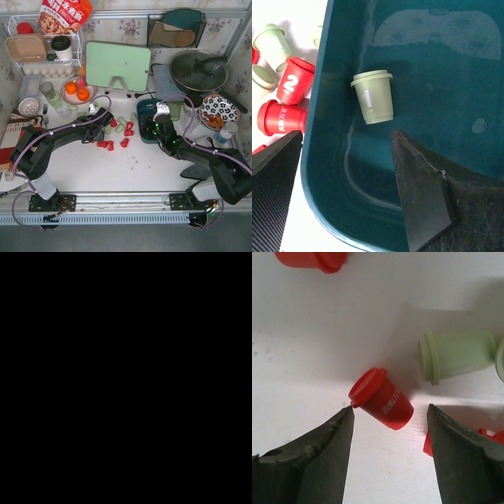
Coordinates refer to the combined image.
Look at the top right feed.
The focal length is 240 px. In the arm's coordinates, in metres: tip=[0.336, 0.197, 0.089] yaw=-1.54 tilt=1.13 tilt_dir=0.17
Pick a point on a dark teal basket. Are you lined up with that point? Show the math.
Dark teal basket: pixel (332, 40)
Spot straight below the gripper: (365, 145)
Offset right in the picture ≈ -0.011 m
Offset up in the picture ≈ 0.078 m
Picture right, in the arm's axes = (cos(yaw), sin(yaw)) = (cos(-1.54), sin(-1.54)) = (0.031, -1.000)
Picture up, in the arm's axes = (-sin(yaw), cos(yaw)) = (1.000, 0.031)
Move = offset right · picture right + offset up · picture up = -0.011 · (0.031, -1.000) + 0.078 · (1.000, 0.031) = (0.078, 0.013) m
Target = tip + move = (0.336, 0.197) + (0.078, 0.013) = (0.414, 0.210) m
Length of the move = √(0.078² + 0.013²) = 0.079 m
Lined up (within 0.02 m)? 0.079 ≥ 0.02, so no
